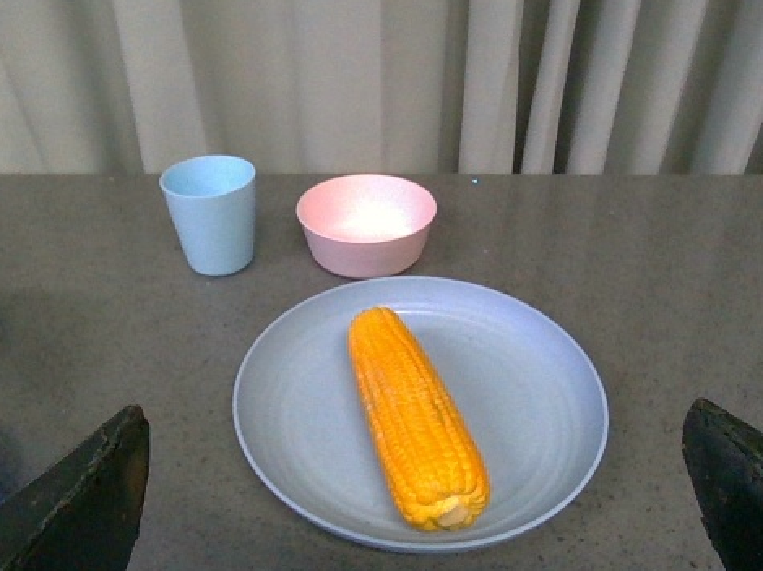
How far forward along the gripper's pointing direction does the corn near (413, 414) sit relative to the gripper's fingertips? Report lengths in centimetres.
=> 19.6 cm.
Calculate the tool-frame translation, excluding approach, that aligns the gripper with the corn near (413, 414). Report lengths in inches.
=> 0.8 in right; 7.0 in down.
